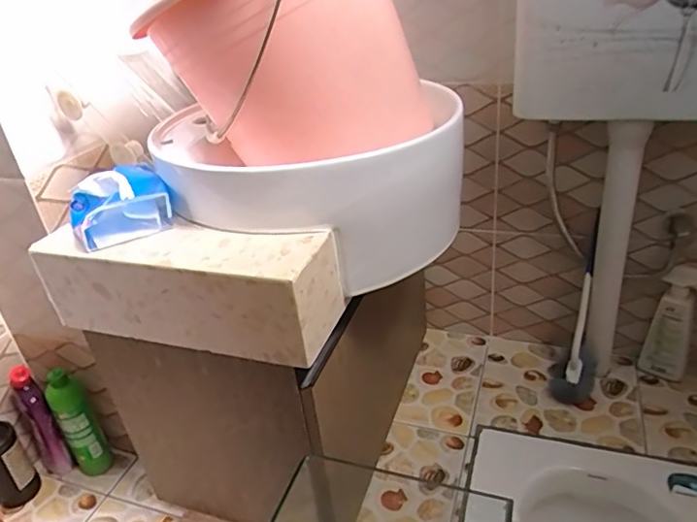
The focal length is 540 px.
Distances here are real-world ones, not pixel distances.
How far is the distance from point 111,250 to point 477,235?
74.3cm

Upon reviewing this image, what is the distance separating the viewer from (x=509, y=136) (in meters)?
1.007

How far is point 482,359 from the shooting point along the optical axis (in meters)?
1.189

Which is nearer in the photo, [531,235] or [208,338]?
[208,338]

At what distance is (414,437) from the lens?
103.1cm

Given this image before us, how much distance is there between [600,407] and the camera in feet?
3.401

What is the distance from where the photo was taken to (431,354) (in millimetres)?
1221

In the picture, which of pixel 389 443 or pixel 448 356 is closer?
pixel 389 443

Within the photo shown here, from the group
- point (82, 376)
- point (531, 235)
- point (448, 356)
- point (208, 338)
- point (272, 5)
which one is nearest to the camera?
point (272, 5)

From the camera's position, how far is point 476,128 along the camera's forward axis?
1038mm

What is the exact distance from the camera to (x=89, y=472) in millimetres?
1029

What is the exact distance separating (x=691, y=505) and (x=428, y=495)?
0.416m

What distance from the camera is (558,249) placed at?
1.083 m

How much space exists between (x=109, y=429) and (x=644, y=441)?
0.983 m

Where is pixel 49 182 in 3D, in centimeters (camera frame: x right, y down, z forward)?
(-44.5, -11.7, 81.3)

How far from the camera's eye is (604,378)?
1113mm

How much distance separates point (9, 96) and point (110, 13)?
0.232 metres

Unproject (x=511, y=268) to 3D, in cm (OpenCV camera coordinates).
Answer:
(34.2, 1.5, 114.7)

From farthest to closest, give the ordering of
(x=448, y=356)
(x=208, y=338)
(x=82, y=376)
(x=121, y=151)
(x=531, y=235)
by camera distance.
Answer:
1. (x=448, y=356)
2. (x=531, y=235)
3. (x=82, y=376)
4. (x=121, y=151)
5. (x=208, y=338)

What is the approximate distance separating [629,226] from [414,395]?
20.77 inches

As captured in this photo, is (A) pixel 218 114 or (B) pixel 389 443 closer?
(A) pixel 218 114

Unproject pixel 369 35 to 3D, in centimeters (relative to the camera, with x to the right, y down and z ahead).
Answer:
(2.6, -28.4, 68.5)

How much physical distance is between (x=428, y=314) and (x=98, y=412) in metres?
0.722
